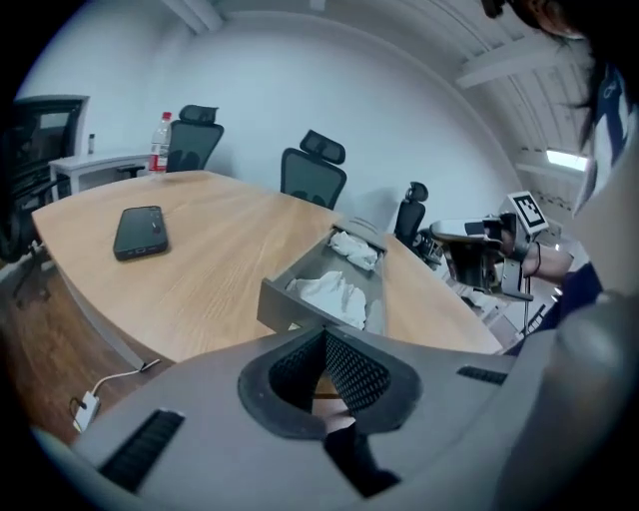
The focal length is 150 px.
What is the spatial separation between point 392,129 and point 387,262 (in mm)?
1625

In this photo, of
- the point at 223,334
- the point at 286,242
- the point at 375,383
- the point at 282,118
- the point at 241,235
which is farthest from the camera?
the point at 282,118

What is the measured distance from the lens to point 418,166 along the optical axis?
4.548 ft

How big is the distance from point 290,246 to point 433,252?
5.209 feet

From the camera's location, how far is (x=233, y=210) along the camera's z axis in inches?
13.40

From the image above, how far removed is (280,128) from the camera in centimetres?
118.0

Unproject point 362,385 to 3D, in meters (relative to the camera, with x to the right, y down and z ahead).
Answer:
(0.021, 0.068, 0.062)

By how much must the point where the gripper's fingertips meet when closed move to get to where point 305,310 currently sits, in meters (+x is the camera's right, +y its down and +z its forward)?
(-0.022, -0.007, 0.008)

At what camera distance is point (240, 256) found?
20.6cm

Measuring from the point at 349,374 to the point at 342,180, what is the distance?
4.101ft

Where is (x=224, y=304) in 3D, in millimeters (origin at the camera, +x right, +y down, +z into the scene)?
(-99, 52, 133)

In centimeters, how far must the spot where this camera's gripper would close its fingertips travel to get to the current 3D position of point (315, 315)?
1.7

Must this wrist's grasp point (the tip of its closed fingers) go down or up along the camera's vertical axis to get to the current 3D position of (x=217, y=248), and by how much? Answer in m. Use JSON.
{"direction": "up", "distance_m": 0.062}

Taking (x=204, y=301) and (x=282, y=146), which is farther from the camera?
(x=282, y=146)

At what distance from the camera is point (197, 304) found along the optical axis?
0.119 m

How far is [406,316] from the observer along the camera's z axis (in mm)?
229

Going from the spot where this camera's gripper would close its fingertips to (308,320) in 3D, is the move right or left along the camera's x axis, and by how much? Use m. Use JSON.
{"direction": "left", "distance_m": 0.019}

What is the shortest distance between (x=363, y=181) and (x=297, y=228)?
1.386 metres

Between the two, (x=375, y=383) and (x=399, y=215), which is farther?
(x=399, y=215)

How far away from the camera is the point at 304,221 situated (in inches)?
18.38

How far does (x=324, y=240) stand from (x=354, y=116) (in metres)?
1.619

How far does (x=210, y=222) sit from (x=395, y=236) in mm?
1592

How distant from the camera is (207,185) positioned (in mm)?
449

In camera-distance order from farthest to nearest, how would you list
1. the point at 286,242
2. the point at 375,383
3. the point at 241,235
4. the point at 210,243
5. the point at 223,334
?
the point at 286,242
the point at 241,235
the point at 210,243
the point at 223,334
the point at 375,383

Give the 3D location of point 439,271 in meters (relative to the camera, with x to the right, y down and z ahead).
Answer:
(1.958, 0.300, 2.116)

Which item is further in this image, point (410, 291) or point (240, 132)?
point (240, 132)

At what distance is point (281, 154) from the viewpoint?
130.4cm
